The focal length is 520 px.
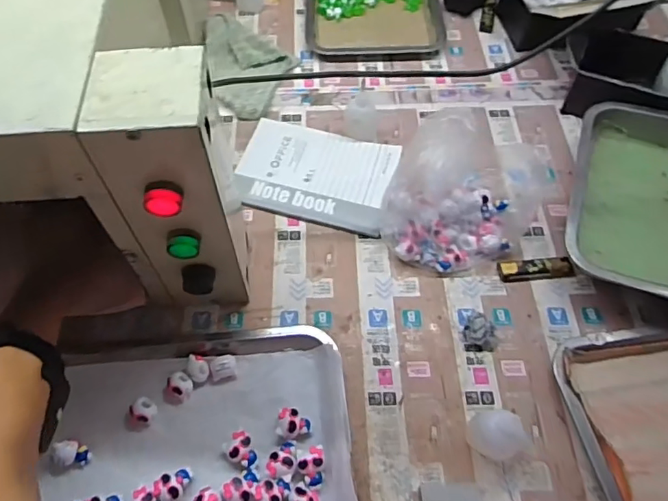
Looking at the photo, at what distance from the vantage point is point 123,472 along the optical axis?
18.83 inches

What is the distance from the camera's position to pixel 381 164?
658 mm

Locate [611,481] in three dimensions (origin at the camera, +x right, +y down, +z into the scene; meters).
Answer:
(0.235, 0.195, 0.470)

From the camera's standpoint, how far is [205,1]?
78.5cm

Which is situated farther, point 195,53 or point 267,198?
point 267,198

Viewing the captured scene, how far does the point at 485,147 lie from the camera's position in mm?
678

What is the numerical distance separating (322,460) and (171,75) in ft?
1.141

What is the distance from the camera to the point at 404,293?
57.9 centimetres

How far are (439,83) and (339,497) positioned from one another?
0.541 metres

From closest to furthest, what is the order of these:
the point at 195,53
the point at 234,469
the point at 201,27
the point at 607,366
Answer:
1. the point at 195,53
2. the point at 234,469
3. the point at 607,366
4. the point at 201,27

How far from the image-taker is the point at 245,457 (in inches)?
18.85

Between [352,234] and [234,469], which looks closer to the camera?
[234,469]

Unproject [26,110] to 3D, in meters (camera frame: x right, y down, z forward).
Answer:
(-0.203, -0.092, 0.327)

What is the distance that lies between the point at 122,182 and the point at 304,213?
0.902 feet

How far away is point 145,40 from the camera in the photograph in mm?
521

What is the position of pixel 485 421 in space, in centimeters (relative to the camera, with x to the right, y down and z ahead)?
(12.9, 14.5, 46.3)

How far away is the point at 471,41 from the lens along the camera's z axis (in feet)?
2.578

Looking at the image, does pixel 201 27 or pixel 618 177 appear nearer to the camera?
pixel 618 177

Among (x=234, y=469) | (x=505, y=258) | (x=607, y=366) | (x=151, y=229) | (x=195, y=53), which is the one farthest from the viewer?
(x=505, y=258)

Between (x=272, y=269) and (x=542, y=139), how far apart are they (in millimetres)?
394

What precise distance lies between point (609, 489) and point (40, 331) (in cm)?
50.8

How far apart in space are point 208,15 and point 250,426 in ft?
2.034

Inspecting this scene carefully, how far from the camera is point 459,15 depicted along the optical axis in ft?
2.679
